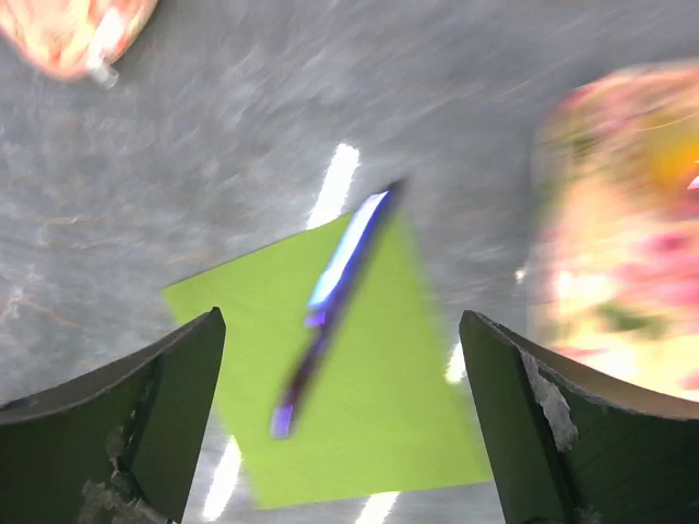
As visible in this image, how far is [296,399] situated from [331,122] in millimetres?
201

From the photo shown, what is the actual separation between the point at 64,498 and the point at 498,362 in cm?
9.8

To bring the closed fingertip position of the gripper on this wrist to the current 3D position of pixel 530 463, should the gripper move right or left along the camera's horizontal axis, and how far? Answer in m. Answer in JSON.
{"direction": "right", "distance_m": 0.043}

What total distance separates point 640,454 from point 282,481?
0.34 metres

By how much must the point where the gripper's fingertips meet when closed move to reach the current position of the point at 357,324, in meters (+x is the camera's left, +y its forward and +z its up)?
(-0.009, 0.144, -0.022)

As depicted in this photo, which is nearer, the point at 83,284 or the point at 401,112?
the point at 401,112

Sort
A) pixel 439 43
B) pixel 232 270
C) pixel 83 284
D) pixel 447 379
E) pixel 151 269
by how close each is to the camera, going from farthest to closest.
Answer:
pixel 83 284, pixel 151 269, pixel 232 270, pixel 447 379, pixel 439 43

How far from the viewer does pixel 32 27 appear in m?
0.29

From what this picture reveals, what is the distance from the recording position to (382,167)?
26.4cm

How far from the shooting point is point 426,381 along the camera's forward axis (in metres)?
0.29

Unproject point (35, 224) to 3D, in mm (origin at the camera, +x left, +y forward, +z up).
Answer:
(270, 366, 33)

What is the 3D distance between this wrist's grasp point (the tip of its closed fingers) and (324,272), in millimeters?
144

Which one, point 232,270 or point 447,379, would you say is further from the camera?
point 232,270

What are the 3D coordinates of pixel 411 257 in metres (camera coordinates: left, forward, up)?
(-0.040, 0.272, 0.004)

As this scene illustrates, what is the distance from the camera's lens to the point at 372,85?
25.5 cm

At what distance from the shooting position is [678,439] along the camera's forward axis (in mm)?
53

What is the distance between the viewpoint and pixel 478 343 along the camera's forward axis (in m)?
0.13

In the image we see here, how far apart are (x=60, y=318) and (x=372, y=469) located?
1.003 feet

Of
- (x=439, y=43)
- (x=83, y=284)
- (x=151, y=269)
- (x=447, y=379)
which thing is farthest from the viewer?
(x=83, y=284)

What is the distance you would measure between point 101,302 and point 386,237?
25.8 cm

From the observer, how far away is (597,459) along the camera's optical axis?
0.230ft

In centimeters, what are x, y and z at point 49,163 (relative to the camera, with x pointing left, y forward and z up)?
(24.4, 34.5, 8.1)

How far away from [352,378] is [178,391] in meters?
0.21

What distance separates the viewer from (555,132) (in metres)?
0.23

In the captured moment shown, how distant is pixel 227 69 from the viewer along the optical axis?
28.1 cm

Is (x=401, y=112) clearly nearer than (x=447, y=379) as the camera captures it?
Yes

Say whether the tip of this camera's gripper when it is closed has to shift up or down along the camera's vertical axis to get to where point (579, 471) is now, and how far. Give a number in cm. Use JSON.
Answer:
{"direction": "down", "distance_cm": 1.7}
